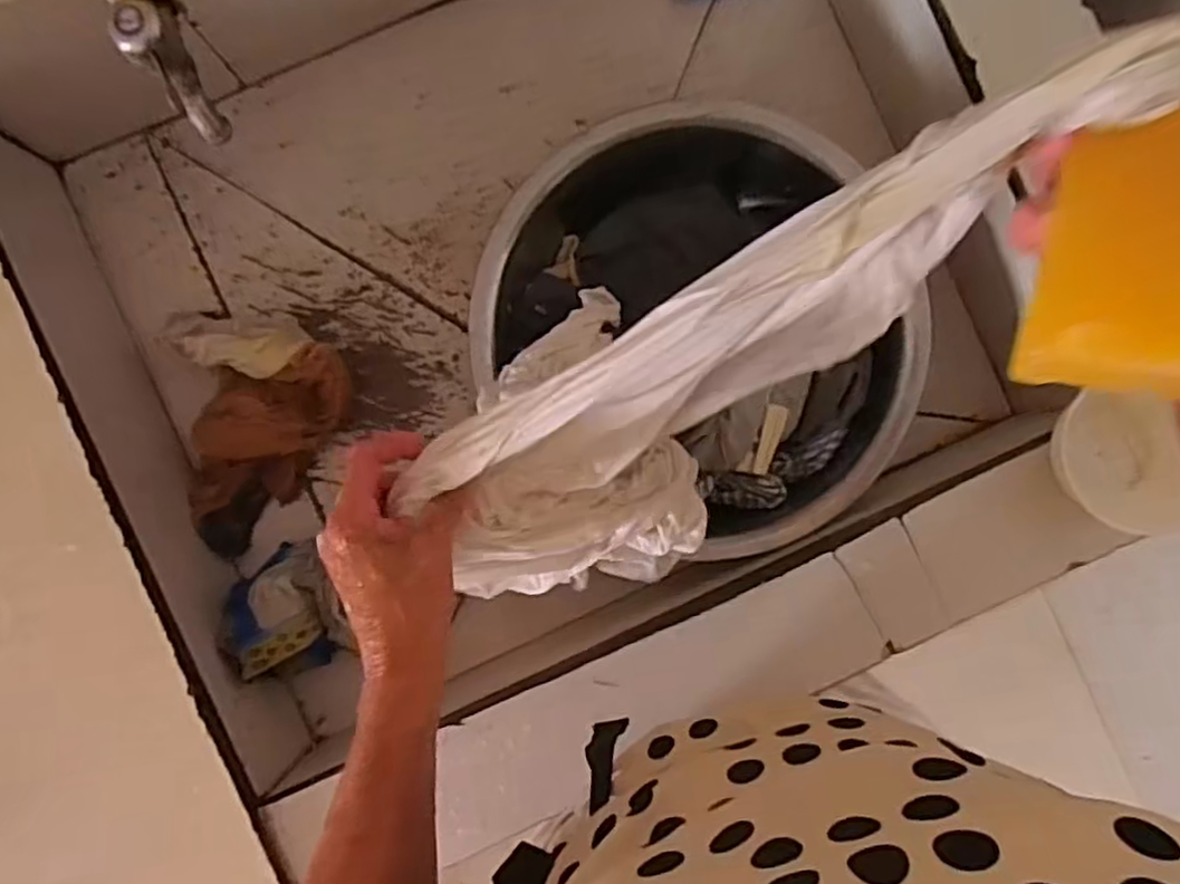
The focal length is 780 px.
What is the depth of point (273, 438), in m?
0.617
